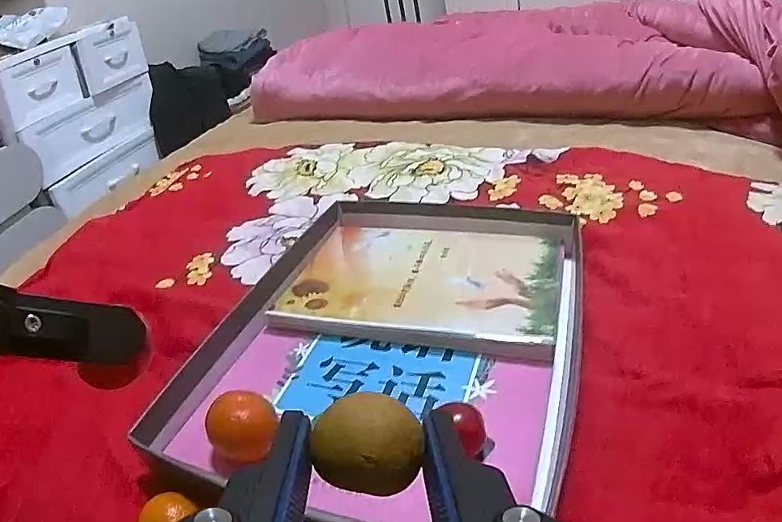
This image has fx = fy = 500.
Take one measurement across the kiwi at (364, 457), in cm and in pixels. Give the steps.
Physical span ≈ 2.4 cm
Edge pixels: (361, 493), (372, 392)
Span in pixels = √((372 - 361)² + (493 - 392)²) = 102 px
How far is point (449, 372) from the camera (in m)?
0.30
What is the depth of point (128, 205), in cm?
62.9
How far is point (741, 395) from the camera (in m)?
0.23
